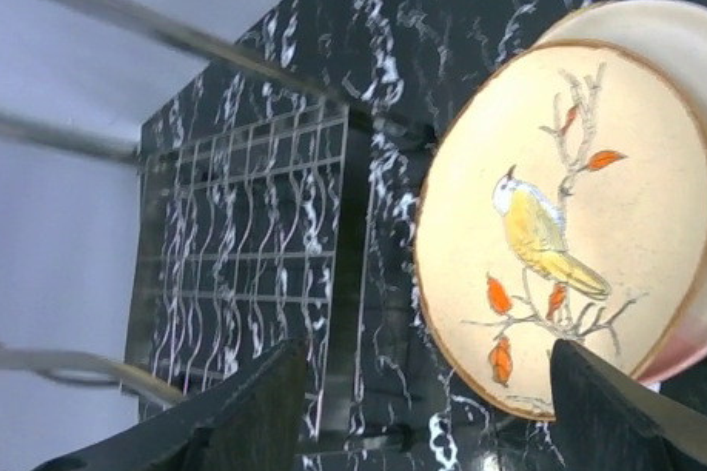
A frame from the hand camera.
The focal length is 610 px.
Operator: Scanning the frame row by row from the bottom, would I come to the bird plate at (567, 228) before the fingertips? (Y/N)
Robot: N.
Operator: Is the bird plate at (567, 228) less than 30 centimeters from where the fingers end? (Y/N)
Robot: Y.
